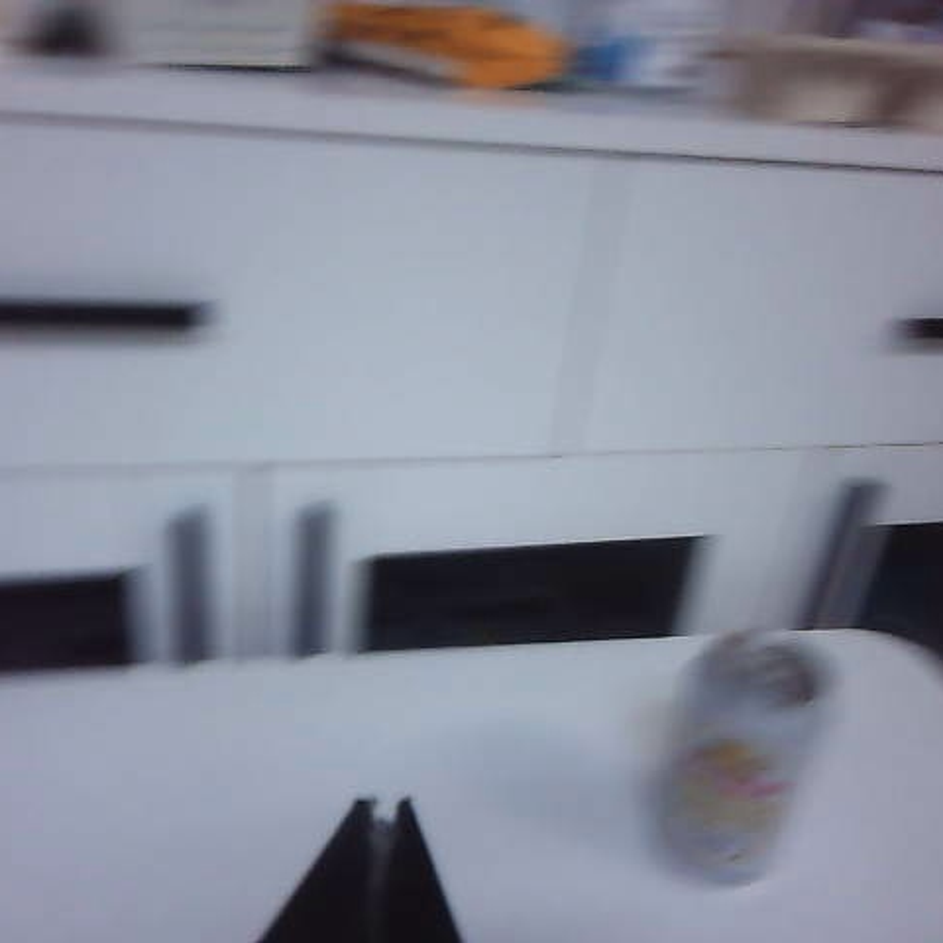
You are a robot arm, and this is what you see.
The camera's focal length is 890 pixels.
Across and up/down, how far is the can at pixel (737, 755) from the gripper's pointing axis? 12.9cm right / 23.0cm down
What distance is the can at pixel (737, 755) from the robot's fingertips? around 35.0cm
